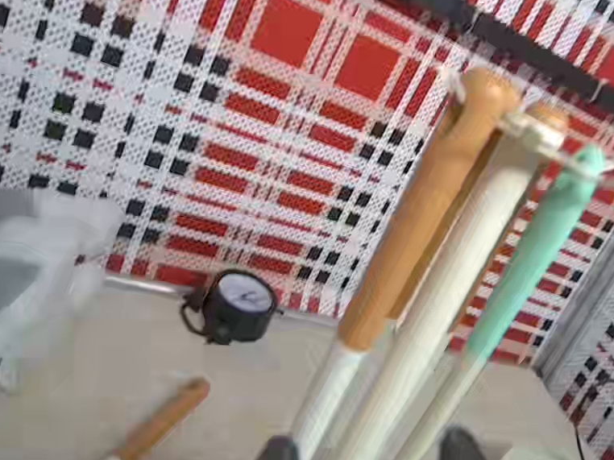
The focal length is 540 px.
the mint-green skimmer handle camera distance - 255 mm
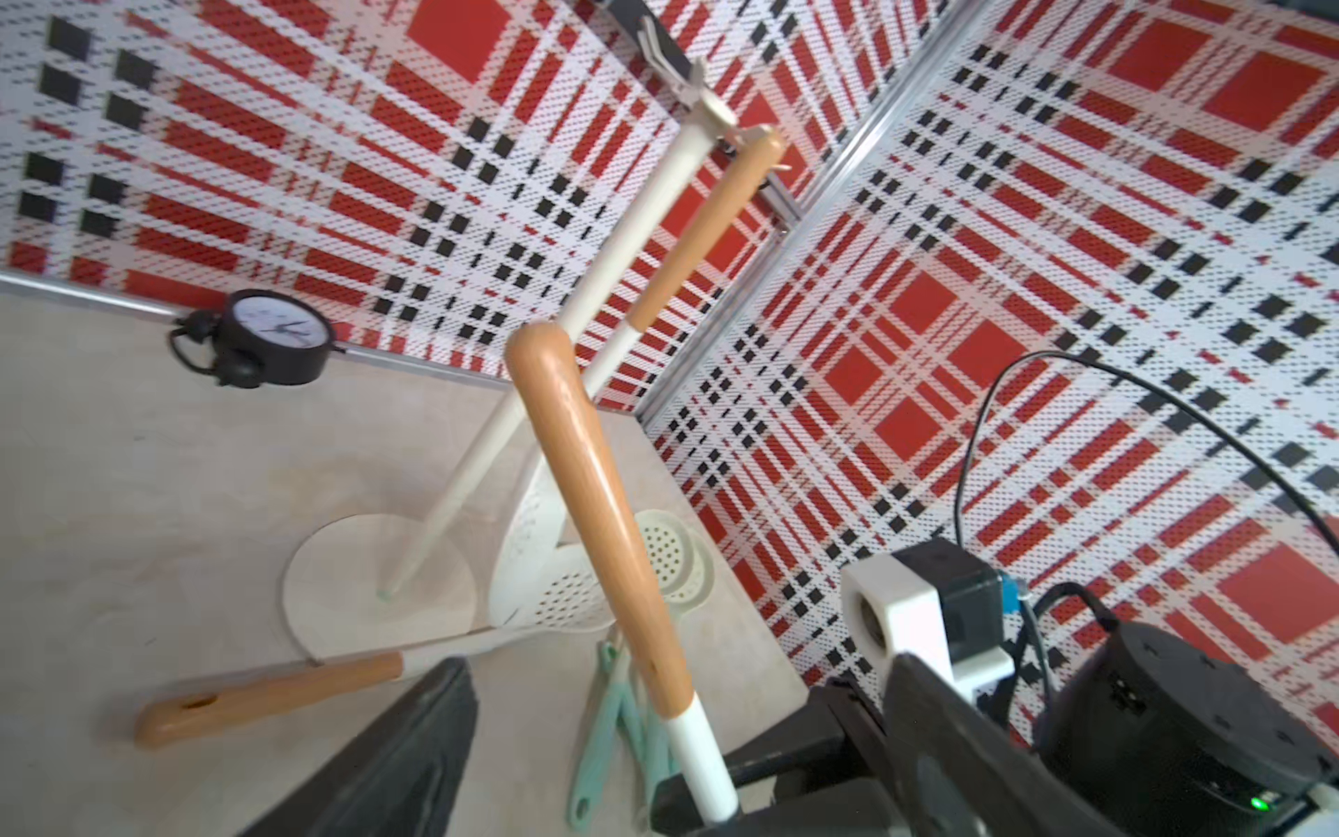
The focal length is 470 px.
the wooden handle at (541, 361) camera distance - 129 mm
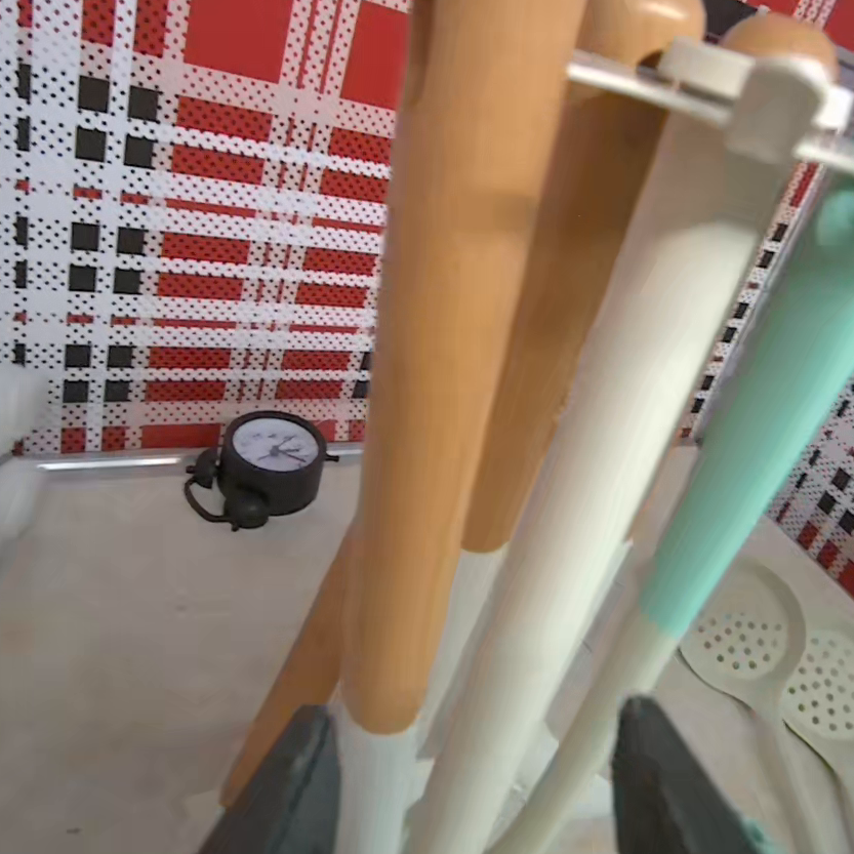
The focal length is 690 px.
the black alarm clock camera distance - 575 mm
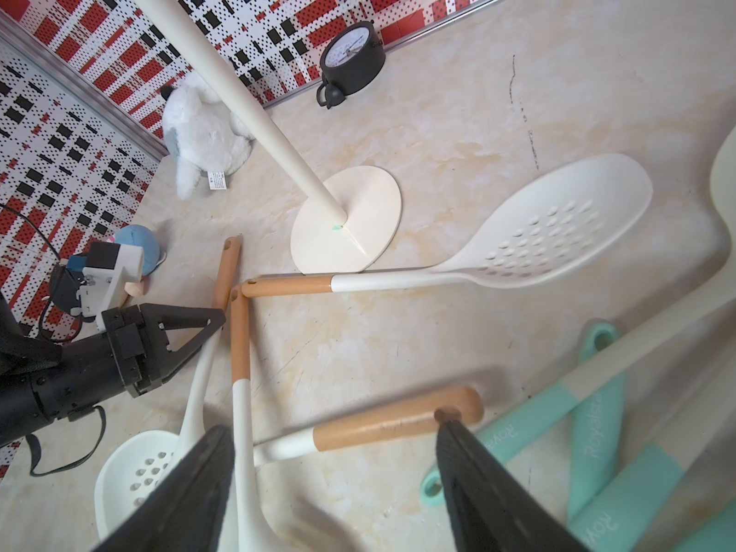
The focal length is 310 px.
the wooden handle at (403, 418) camera distance - 217 mm
